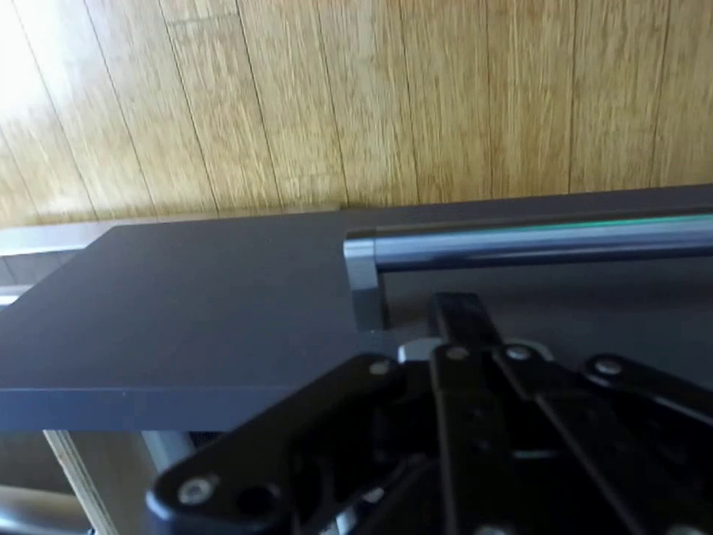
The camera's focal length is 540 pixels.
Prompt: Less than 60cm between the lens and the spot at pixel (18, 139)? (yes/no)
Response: No

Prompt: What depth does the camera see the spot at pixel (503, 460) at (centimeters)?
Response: 9cm

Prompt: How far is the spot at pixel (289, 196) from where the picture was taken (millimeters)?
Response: 1030mm

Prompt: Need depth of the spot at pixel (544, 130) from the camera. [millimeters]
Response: 913mm

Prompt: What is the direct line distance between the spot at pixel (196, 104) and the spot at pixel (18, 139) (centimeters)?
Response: 38cm

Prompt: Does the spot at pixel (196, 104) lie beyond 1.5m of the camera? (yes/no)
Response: No

